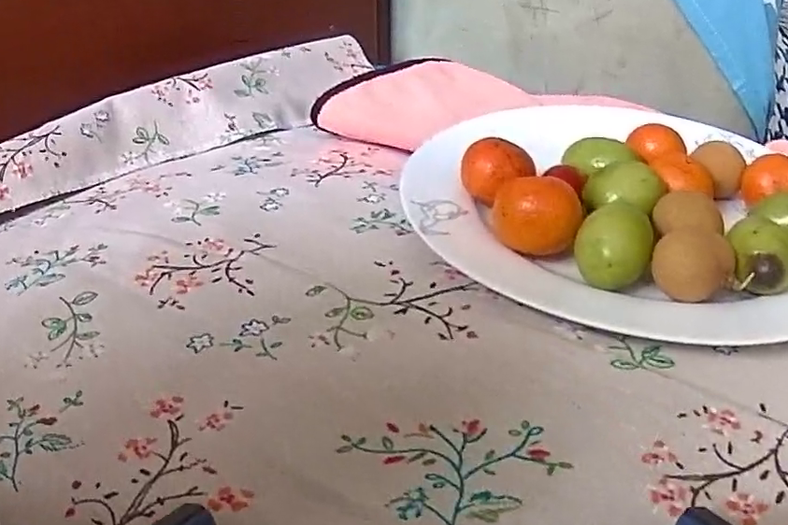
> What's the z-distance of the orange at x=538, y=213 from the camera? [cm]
roughly 23.6 centimetres
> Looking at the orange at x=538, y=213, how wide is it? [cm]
roughly 3.3 centimetres
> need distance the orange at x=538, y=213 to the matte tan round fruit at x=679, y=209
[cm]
roughly 5.3 centimetres
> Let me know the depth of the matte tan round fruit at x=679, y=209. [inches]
roughly 9.4 inches
